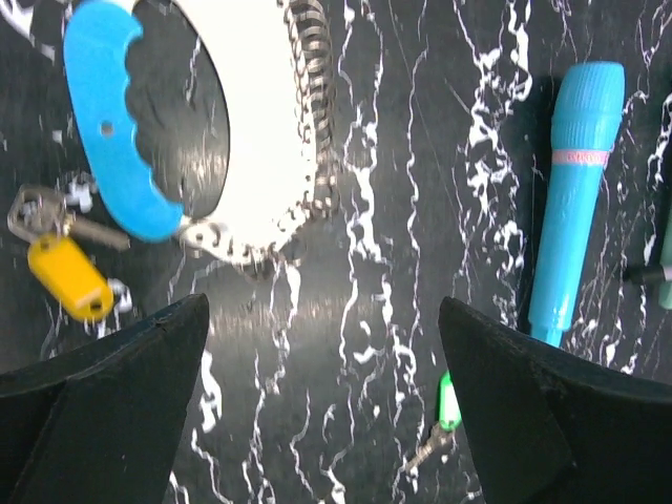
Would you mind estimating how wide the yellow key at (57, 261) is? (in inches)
0.9 in

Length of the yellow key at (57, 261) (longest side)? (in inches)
2.0 in

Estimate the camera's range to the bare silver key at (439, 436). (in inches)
13.2 in

